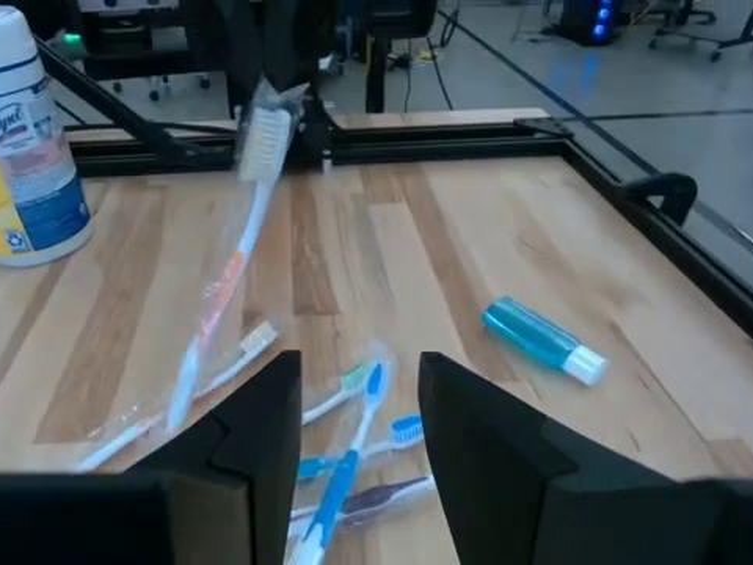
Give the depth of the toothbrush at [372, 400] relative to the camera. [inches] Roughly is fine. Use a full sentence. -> From where the picture was taken, the toothbrush at [372, 400] is about 13in away.
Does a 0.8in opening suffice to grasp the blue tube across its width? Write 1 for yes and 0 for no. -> 0
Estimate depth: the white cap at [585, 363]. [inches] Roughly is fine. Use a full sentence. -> In this image, the depth of the white cap at [585, 363] is roughly 14in.
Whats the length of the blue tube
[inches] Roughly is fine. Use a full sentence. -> Based on the photo, the length of the blue tube is estimated at 4in.
